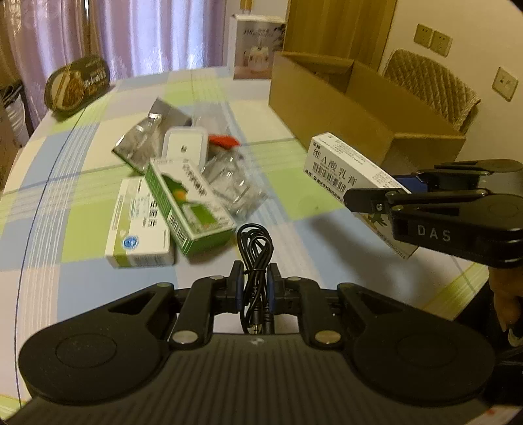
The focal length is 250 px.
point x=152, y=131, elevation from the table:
1.9 inches
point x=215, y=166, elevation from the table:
0.7 inches
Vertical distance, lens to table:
9.0 inches
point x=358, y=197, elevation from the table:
4.5 inches
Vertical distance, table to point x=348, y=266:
0.0 inches
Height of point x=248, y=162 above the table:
0.0 inches
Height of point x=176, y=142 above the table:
1.6 inches
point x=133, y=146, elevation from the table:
1.8 inches
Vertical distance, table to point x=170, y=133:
1.9 inches
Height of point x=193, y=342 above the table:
6.3 inches
